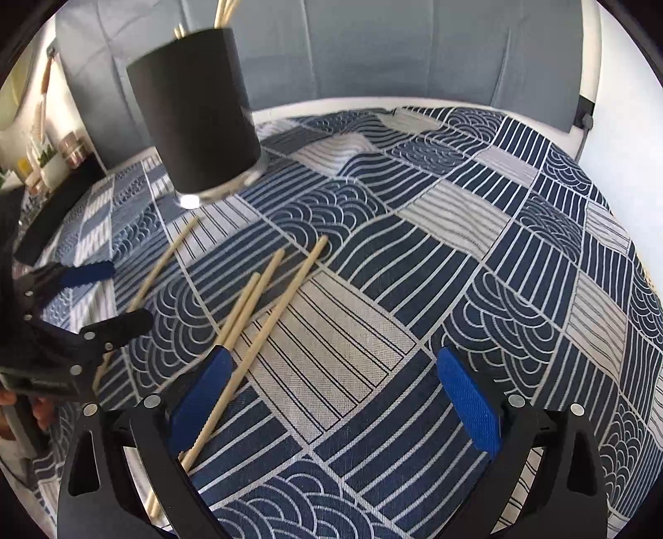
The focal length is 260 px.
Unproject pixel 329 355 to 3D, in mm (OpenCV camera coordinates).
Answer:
(-1, 40, 123)

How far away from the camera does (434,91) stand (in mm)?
344

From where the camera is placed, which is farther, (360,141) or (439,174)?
(360,141)

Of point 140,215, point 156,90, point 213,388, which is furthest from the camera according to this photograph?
point 140,215

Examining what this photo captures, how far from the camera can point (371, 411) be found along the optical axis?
0.104 m

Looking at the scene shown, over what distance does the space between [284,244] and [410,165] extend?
0.148 meters

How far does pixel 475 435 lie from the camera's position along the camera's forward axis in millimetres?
66

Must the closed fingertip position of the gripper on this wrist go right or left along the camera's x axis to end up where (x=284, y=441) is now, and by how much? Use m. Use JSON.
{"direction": "left", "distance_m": 0.023}

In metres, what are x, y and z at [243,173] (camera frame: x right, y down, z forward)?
(-0.085, -0.099, 0.225)

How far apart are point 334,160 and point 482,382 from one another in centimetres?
22.7

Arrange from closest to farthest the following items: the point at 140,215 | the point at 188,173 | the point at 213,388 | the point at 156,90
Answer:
the point at 213,388 → the point at 156,90 → the point at 188,173 → the point at 140,215

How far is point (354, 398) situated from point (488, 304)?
3.68 inches

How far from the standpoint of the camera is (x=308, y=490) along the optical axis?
0.083m

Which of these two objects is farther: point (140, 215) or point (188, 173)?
point (140, 215)

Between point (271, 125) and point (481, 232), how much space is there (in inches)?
12.67

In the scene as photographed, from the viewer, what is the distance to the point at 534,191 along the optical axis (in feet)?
0.633

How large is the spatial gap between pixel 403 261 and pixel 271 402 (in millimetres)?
111

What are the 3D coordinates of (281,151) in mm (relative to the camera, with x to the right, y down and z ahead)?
(-56, -142, 265)

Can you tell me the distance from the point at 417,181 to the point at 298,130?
190 mm

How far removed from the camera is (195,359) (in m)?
0.126

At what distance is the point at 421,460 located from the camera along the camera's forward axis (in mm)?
86

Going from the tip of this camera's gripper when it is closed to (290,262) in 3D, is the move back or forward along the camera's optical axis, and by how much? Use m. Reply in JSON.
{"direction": "forward", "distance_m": 0.033}

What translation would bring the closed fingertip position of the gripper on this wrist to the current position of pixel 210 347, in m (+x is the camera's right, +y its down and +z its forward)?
(-0.070, 0.005, 0.001)

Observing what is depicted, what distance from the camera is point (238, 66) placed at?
16.2 cm

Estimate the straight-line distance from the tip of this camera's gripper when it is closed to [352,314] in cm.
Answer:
2.0

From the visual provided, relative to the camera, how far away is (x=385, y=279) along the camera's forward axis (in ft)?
0.484
